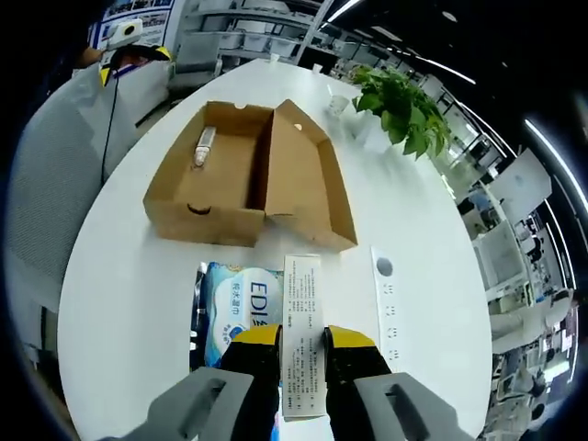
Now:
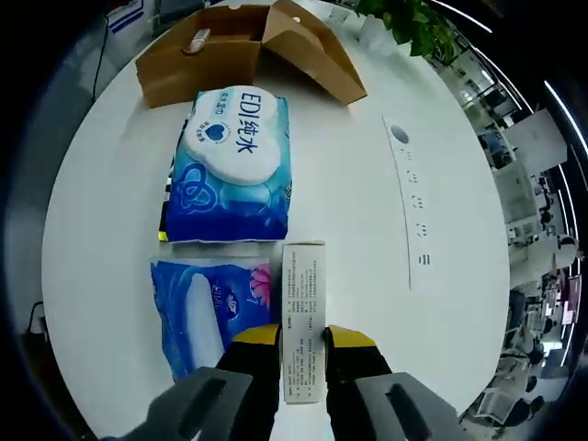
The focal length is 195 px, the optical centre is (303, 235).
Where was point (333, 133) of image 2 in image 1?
[325, 286]
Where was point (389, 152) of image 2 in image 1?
[372, 291]
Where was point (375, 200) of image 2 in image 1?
hidden
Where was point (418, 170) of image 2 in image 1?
[397, 300]
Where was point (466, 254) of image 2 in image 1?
[438, 356]
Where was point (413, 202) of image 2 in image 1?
[389, 333]
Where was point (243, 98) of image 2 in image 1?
[253, 290]
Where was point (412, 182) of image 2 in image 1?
[390, 315]
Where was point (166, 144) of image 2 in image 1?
[182, 292]
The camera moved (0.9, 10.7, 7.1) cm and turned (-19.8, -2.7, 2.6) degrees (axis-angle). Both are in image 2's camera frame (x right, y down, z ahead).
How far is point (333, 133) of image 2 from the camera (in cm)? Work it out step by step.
Same point in image 1: (325, 286)
Lens distortion: too large to triangulate
Estimated depth ≈ 22.8 cm
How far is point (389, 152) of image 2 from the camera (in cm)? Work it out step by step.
Same point in image 1: (372, 291)
Lens distortion: too large to triangulate
Estimated depth ≈ 25.4 cm
